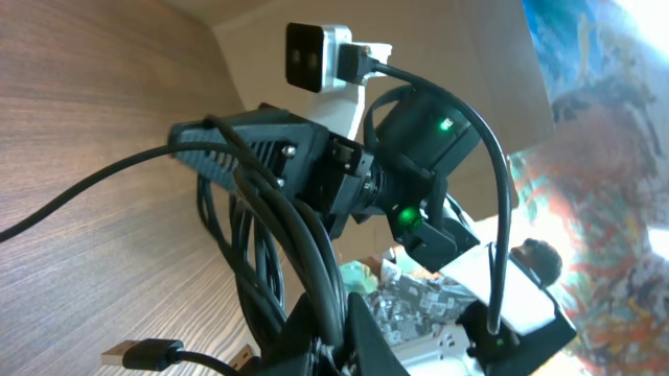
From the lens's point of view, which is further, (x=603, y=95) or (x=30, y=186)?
(x=603, y=95)

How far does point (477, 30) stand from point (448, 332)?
2.556ft

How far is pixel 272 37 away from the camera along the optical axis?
91.5 cm

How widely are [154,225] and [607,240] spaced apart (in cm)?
293.9

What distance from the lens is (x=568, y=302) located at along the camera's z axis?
248.9 centimetres

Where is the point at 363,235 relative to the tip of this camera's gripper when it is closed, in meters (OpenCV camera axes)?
(0.086, 0.108, 0.935)

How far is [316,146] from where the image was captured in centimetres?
21.8

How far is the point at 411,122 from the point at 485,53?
30.93 inches

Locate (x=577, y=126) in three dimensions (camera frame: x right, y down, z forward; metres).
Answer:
(1.687, -0.433, 2.336)

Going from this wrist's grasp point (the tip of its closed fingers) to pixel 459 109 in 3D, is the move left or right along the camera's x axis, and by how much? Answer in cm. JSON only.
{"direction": "right", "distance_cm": 9.0}

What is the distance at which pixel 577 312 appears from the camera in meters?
2.492

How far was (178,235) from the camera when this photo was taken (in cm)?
50.7

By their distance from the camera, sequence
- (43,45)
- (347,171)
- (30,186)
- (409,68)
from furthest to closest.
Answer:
1. (409,68)
2. (43,45)
3. (30,186)
4. (347,171)

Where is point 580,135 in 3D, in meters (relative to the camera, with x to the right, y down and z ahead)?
(1.710, -0.375, 2.337)

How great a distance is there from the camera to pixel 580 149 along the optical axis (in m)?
2.346

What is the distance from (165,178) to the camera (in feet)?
1.725

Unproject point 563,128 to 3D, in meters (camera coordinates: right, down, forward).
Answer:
(1.599, -0.420, 2.347)

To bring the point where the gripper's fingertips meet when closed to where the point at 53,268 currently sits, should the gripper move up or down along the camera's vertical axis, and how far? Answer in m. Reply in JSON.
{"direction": "down", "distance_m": 0.042}

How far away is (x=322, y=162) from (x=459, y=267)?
202mm

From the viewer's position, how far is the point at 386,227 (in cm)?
102.0

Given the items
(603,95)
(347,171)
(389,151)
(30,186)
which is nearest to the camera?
(347,171)

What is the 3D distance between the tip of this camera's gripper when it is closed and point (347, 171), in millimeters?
128

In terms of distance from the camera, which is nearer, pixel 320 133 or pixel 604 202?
pixel 320 133

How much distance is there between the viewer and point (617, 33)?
225.4cm

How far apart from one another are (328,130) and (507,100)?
33.88 inches

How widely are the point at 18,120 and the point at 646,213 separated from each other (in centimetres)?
320.0
